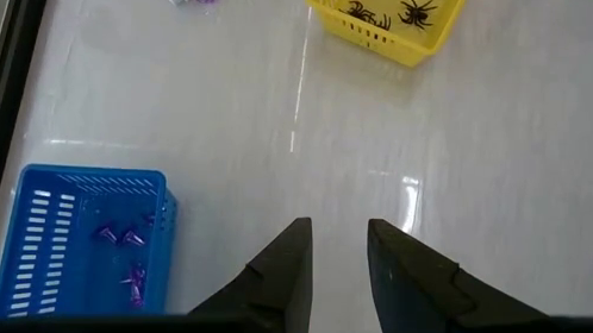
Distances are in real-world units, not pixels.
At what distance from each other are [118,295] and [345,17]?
0.288 metres

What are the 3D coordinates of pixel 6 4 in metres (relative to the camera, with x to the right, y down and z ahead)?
(-0.275, -0.154, 0.369)

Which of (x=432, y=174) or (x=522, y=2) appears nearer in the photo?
(x=432, y=174)

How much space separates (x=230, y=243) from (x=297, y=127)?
0.113m

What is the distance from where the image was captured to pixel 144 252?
323 mm

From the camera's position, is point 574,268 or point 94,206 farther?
point 94,206

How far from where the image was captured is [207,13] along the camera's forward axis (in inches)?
14.46

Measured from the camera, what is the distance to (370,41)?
0.320 meters

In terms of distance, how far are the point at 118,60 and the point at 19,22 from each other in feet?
0.326

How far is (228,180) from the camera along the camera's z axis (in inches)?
13.15

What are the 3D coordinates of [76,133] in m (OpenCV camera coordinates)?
(-0.201, -0.030, 0.355)

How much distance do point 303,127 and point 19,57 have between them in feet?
0.902

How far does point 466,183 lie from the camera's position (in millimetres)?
315

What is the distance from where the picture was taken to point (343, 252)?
1.028 feet

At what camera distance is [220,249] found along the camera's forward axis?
12.72 inches

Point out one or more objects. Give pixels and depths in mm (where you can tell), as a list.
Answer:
- yellow basket (332, 4)
- blue basket (42, 249): 302 mm

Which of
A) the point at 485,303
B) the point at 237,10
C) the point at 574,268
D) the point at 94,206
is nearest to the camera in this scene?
the point at 485,303

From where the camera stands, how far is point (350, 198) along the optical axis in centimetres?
32.1
